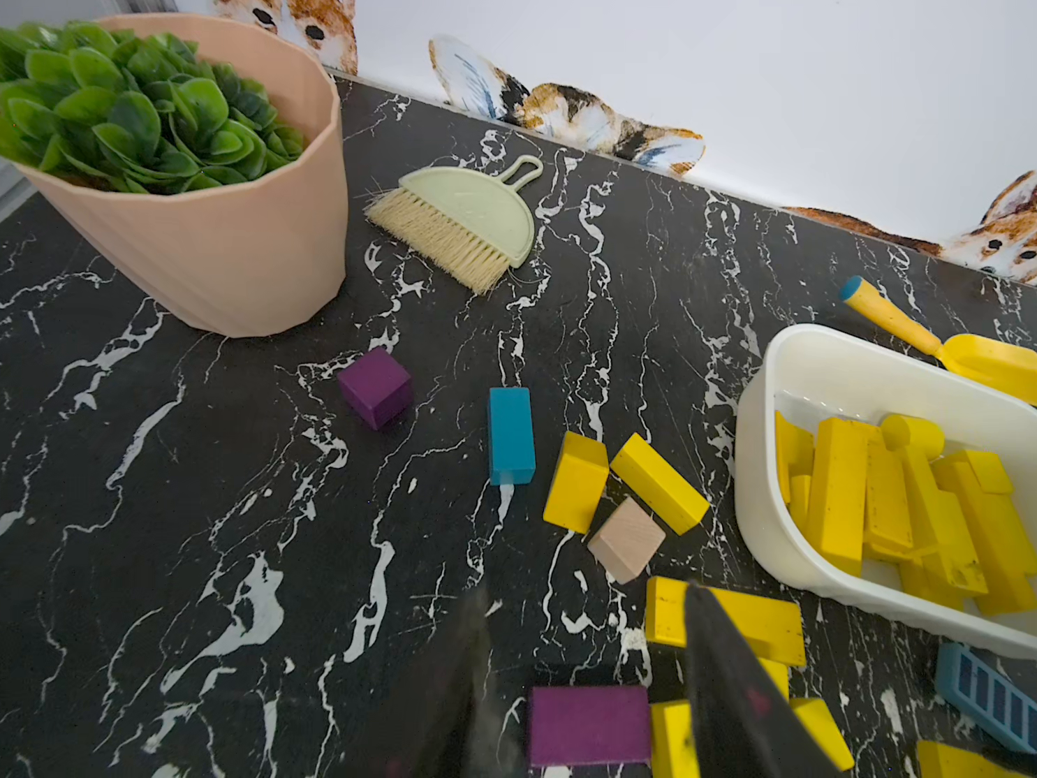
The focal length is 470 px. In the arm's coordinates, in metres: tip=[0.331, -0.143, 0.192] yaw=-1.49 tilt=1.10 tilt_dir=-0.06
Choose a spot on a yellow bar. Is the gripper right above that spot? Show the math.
Yellow bar: at (642, 468)
Spot straight below the gripper: (490, 666)
Gap right in the image ≈ 0.076 m
Gap up in the image ≈ 0.095 m
Image right, in the arm's axes = (cos(yaw), sin(yaw)) = (cos(-1.49), sin(-1.49)) = (0.081, -0.997)
Image up, in the arm's axes = (-sin(yaw), cos(yaw)) = (0.997, 0.081)
Move = gap right × image right + gap up × image up = 0.076 × (0.081, -0.997) + 0.095 × (0.997, 0.081) = (0.101, -0.068) m
New position = tip + move = (0.331, -0.143) + (0.101, -0.068) = (0.432, -0.211) m
Distance to move = √(0.101² + (-0.068)²) = 0.122 m
Lined up (within 0.02 m)? 0.122 ≥ 0.02, so no
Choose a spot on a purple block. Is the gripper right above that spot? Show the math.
Purple block: at (586, 723)
Spot straight below the gripper: (490, 666)
Gap right in the image ≈ 0.045 m
Gap up in the image ≈ -0.022 m
Image right, in the arm's axes = (cos(yaw), sin(yaw)) = (cos(-1.49), sin(-1.49)) = (0.081, -0.997)
Image up, in the arm's axes = (-sin(yaw), cos(yaw)) = (0.997, 0.081)
Move = gap right × image right + gap up × image up = 0.045 × (0.081, -0.997) + (-0.022) × (0.997, 0.081) = (-0.018, -0.047) m
New position = tip + move = (0.331, -0.143) + (-0.018, -0.047) = (0.313, -0.190) m
Distance to move = √((-0.018)² + (-0.047)²) = 0.050 m
Lined up (within 0.02 m)? 0.050 ≥ 0.02, so no
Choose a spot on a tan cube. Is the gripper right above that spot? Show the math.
Tan cube: at (628, 538)
Spot straight below the gripper: (490, 666)
Gap right in the image ≈ 0.065 m
Gap up in the image ≈ 0.055 m
Image right, in the arm's axes = (cos(yaw), sin(yaw)) = (cos(-1.49), sin(-1.49)) = (0.081, -0.997)
Image up, in the arm's axes = (-sin(yaw), cos(yaw)) = (0.997, 0.081)
Move = gap right × image right + gap up × image up = 0.065 × (0.081, -0.997) + 0.055 × (0.997, 0.081) = (0.060, -0.060) m
New position = tip + move = (0.331, -0.143) + (0.060, -0.060) = (0.391, -0.203) m
Distance to move = √(0.060² + (-0.060)²) = 0.085 m
Lined up (within 0.02 m)? 0.085 ≥ 0.02, so no
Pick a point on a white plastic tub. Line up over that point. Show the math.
White plastic tub: at (828, 374)
Spot straight below the gripper: (490, 666)
Gap right in the image ≈ 0.224 m
Gap up in the image ≈ 0.174 m
Image right, in the arm's axes = (cos(yaw), sin(yaw)) = (cos(-1.49), sin(-1.49)) = (0.081, -0.997)
Image up, in the arm's axes = (-sin(yaw), cos(yaw)) = (0.997, 0.081)
Move = gap right × image right + gap up × image up = 0.224 × (0.081, -0.997) + 0.174 × (0.997, 0.081) = (0.192, -0.209) m
New position = tip + move = (0.331, -0.143) + (0.192, -0.209) = (0.523, -0.352) m
Distance to move = √(0.192² + (-0.209)²) = 0.284 m
Lined up before moving (within 0.02 m)? 0.284 ≥ 0.02, so no
